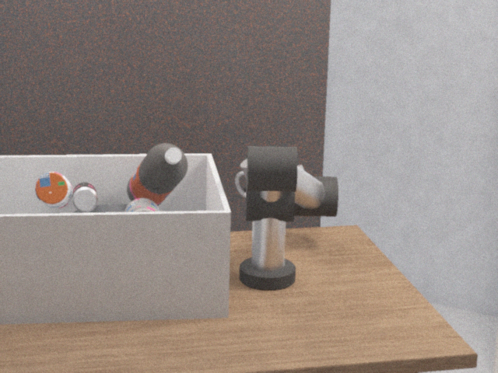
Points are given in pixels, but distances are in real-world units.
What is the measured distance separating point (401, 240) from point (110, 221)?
2.645 metres

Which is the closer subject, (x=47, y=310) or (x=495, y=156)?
(x=47, y=310)

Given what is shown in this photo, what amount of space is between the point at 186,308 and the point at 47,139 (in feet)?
2.776

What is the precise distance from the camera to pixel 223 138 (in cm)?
301.6

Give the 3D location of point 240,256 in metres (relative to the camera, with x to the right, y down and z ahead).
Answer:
(-0.018, 0.156, 2.586)

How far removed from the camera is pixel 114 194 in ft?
8.421

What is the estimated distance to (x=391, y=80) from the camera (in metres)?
4.505

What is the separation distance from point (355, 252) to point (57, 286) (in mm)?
745

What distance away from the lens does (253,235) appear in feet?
7.904

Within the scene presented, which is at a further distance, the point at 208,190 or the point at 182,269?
the point at 208,190

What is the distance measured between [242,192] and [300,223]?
0.320m

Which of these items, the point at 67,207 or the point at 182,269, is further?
the point at 67,207

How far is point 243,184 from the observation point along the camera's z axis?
306.8 centimetres

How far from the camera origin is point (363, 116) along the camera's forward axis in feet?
15.096

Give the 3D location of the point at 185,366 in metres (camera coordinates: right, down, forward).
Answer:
(-0.114, 0.323, 2.062)

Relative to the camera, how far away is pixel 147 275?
221.7 cm

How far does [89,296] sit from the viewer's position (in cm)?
221.5

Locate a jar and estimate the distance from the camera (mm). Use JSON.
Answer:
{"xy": [54, 190], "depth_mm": 2354}
